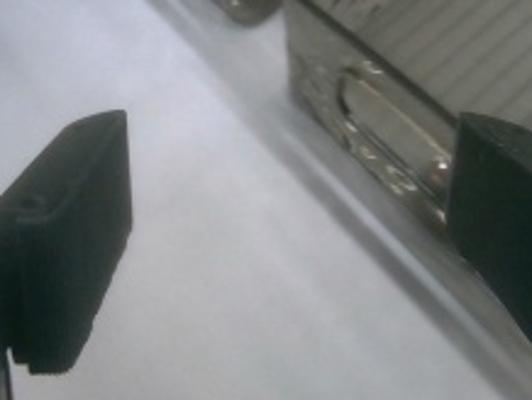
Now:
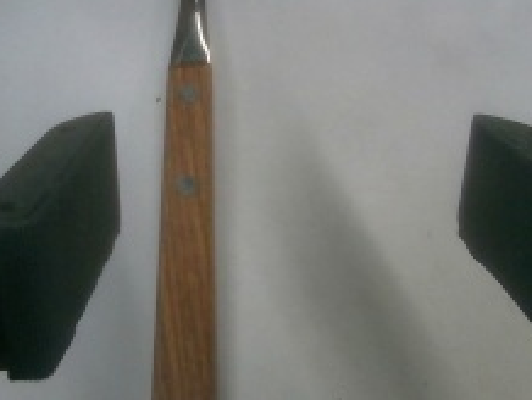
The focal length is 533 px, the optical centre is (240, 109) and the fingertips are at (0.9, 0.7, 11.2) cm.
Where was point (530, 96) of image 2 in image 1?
[186, 120]
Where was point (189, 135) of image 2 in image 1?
out of view
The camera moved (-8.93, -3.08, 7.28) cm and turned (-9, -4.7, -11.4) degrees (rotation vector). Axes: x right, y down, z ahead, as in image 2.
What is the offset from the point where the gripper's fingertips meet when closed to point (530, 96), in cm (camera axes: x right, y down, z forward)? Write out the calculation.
In image 1: (186, 120)
Lens distortion: small
Corrected for the turn = (186, 120) rotated by (9, 4.7, 11.4) degrees = (237, 30)
Parallax in x = 237 - 530 = -293 px
Pixels from centre = 237 - 240 = -3 px
Depth = (focal length × move right - pixels from centre × move ahead) / parallax = (533 × (-8.93) - (-3) × 7.28) / (-293) = (-4759.69 - (-21.84)) / (-293) = -4737.85 / (-293) = 16.2 cm
Right of the camera = (x - centre x) × depth / focal length = (530 - 240) × 16.2 / 533 = 8.8 cm
Down from the camera = (y - centre y) × depth / focal length = (96 - 109) × 16.2 / 533 = -0.4 cm
Offset = (right, down, depth) - fingertips = (8.8, -0.4, 16.2) - (0.9, 0.7, 11.2) = (7.9, -1.1, 5.0) cm
If I closed now, would that point be between the fingertips? no
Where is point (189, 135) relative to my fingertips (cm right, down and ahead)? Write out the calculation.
In image 1: out of view, so can't triangulate
Estimated depth ≈ 15.2 cm
Right of the camera = (x - centre x) × depth / focal length = (189 - 240) × 15.2 / 533 = -1.5 cm
Down from the camera = (y - centre y) × depth / focal length = (135 - 109) × 15.2 / 533 = 0.7 cm
Offset = (right, down, depth) - fingertips = (-1.5, 0.7, 15.2) - (0.9, 0.7, 11.2) = (-2.4, 0.0, 4.0) cm
If I closed now, would that point be between the fingertips? no
